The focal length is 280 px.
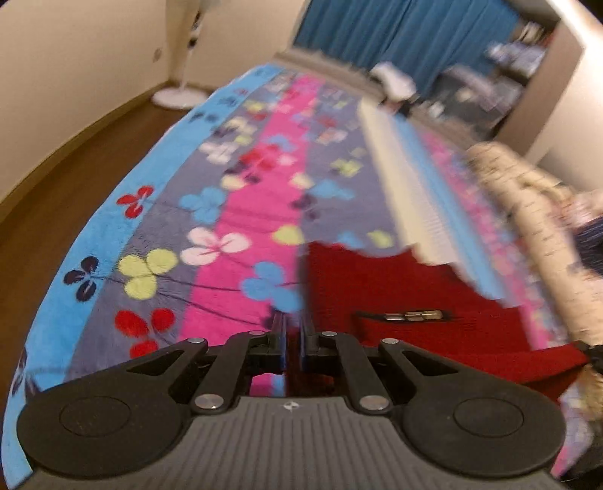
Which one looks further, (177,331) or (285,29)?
(285,29)

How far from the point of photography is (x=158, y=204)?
13.32 inches

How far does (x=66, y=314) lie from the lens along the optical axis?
0.202 m

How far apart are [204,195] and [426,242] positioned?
43.4 cm

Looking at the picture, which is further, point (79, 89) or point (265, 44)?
point (265, 44)

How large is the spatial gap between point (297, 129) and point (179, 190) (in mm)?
423

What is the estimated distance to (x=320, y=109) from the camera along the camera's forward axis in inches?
35.37

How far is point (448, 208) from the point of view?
2.420 ft

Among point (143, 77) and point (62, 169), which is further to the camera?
point (143, 77)

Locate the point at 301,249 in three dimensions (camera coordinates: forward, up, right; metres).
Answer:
(0.383, 0.004, 0.010)

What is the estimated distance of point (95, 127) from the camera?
1076 millimetres

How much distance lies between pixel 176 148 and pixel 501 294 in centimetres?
76.6

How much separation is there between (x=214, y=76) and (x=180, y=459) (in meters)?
2.111

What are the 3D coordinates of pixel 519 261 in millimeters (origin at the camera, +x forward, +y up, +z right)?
(785, -34, 830)

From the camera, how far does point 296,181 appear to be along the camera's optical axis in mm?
503

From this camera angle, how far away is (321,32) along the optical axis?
1.870 metres

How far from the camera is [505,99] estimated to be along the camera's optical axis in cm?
166.8
